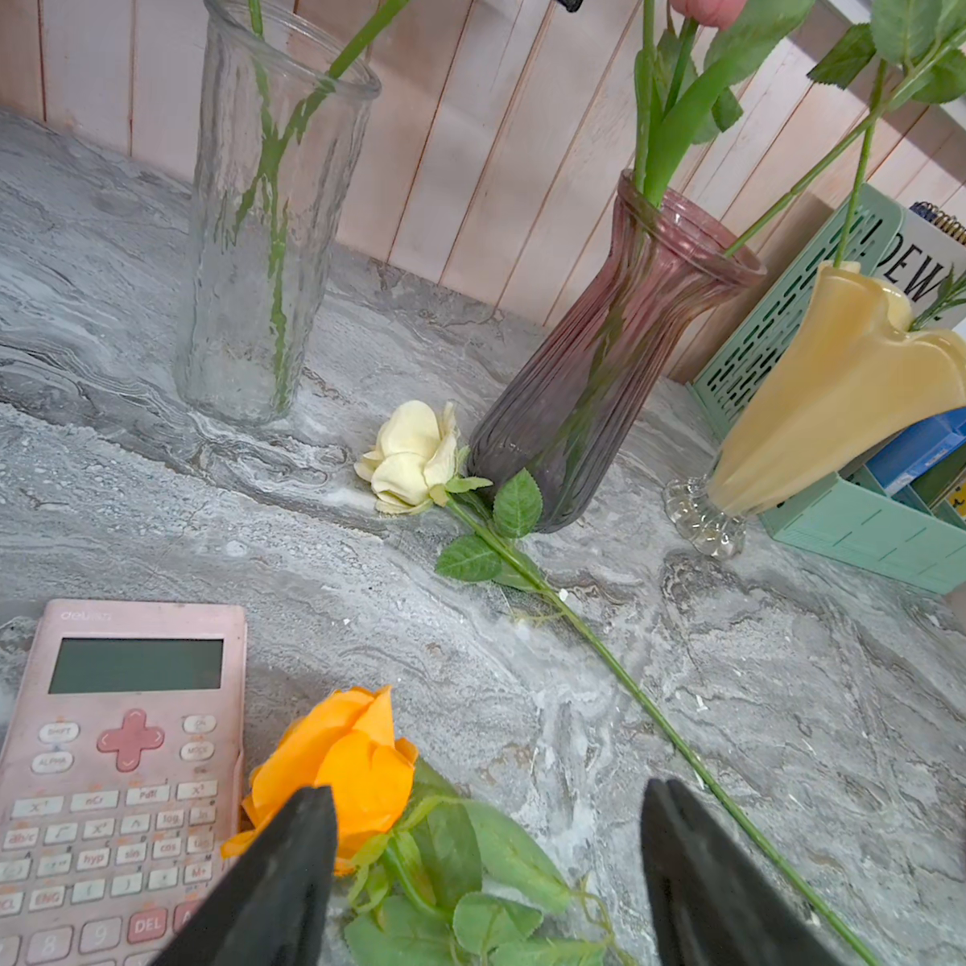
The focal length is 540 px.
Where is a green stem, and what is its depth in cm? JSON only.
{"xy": [493, 541], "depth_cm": 36.4}
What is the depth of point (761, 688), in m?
0.410
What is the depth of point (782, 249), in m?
0.679
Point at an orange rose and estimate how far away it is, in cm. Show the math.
Pixel: (337, 749)
Edge pixels: (277, 749), (380, 832)
Apparent span = √((380 − 277)² + (832 − 749)²) = 132 px
Physical span ≈ 4.5 cm
Depth = focal length × physical span ÷ apparent span = 540 × 4.5 ÷ 132 = 18.4 cm
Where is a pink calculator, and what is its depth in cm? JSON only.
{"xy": [107, 819], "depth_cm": 18.8}
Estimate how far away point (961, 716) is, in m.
0.517
